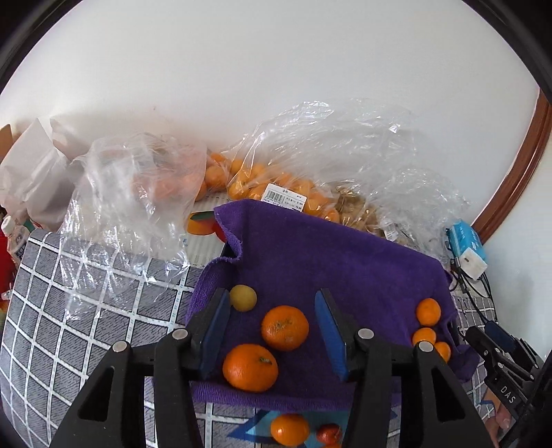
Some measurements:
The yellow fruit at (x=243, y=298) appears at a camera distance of 18.3 centimeters.
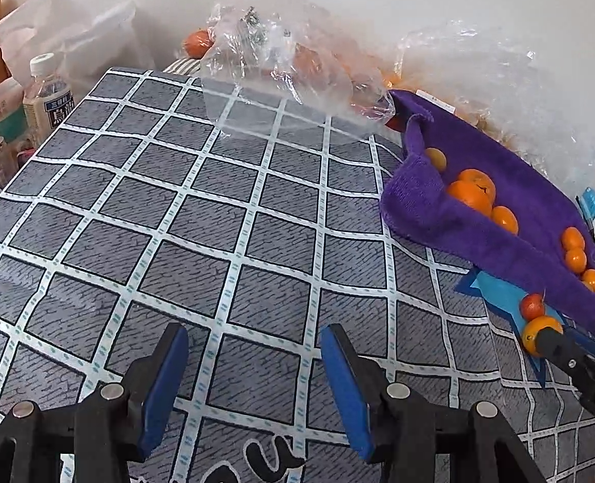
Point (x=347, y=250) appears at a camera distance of 18.5 centimeters.
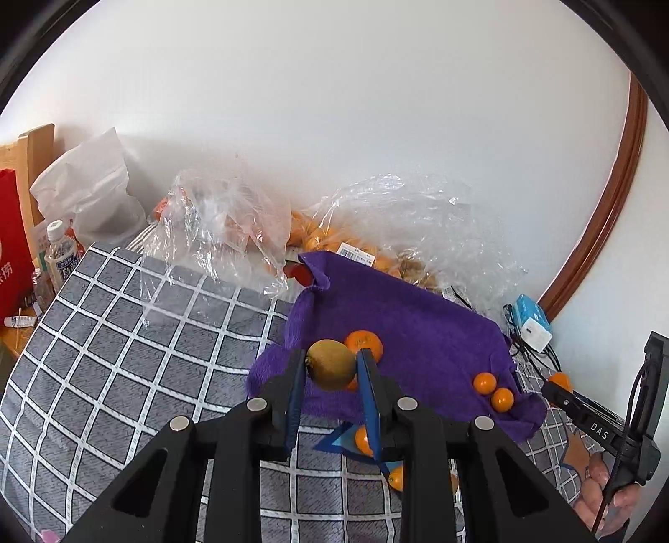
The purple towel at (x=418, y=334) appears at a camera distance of 33.7 centimeters.
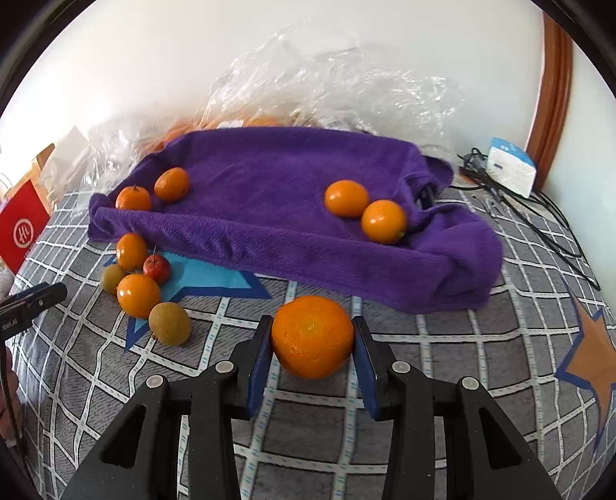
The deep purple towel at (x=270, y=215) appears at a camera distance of 20.0 centimeters.
